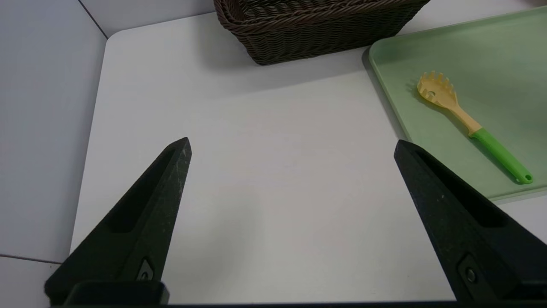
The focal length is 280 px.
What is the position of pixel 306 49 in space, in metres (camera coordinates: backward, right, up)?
(-0.408, 0.050, 0.158)

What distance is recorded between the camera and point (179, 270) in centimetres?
30.1

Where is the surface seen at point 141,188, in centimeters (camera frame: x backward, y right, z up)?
(-9.1, -4.3, -1.1)

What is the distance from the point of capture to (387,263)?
0.929 ft

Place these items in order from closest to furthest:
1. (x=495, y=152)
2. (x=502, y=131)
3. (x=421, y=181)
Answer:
(x=421, y=181), (x=495, y=152), (x=502, y=131)

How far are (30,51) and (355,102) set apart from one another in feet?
1.377

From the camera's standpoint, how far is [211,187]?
13.57 inches

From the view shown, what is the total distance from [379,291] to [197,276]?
0.190 meters

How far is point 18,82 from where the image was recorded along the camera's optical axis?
311 mm

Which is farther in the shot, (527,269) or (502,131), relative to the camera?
(502,131)

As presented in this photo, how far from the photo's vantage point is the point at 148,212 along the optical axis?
3.21 inches

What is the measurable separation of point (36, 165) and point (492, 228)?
411mm

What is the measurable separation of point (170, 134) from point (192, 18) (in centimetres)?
25.4

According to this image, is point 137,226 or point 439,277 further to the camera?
point 439,277

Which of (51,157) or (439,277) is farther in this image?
(51,157)

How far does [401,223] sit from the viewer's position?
0.985 ft

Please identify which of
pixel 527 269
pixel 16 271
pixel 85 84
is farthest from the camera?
pixel 85 84

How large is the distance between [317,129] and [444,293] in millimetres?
225

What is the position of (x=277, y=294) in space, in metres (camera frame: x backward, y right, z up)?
(-0.280, 0.005, -0.141)

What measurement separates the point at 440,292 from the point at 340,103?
0.809ft

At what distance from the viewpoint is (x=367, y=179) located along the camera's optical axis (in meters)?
0.327

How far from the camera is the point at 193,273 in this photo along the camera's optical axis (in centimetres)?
29.8

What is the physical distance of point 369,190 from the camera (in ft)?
1.055
